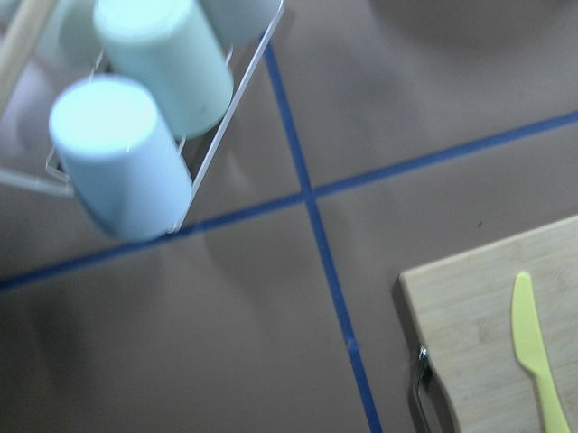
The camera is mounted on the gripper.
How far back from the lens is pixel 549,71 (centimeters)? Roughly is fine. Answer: Somewhere near 37 centimeters.
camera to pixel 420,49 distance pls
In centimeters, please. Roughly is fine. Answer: Close to 38 centimeters.
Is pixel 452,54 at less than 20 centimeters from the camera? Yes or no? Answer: No.
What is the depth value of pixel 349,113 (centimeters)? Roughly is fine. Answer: Approximately 38 centimeters.
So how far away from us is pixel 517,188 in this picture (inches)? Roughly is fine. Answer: About 14 inches.
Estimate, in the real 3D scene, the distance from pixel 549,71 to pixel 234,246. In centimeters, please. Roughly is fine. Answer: approx 32 centimeters
